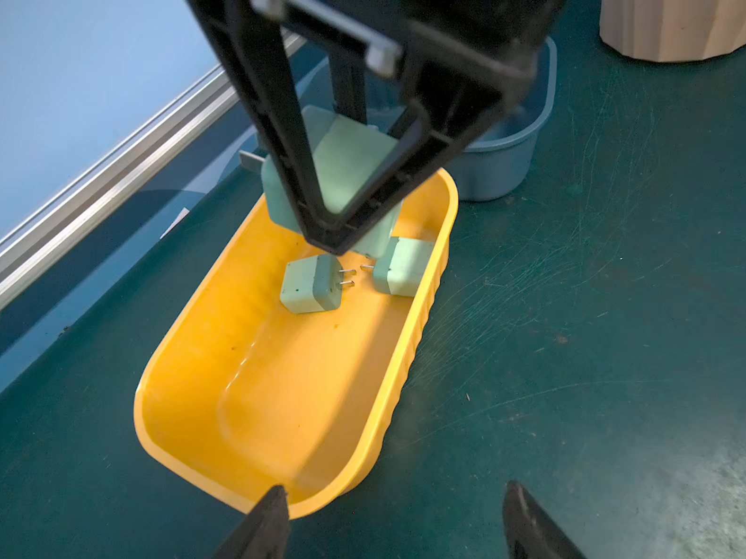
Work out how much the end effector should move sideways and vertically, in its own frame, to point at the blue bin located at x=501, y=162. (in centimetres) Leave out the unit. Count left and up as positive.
(-8.2, 6.6)
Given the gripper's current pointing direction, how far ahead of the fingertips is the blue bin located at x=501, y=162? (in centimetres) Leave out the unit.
20.2
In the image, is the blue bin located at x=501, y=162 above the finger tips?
yes
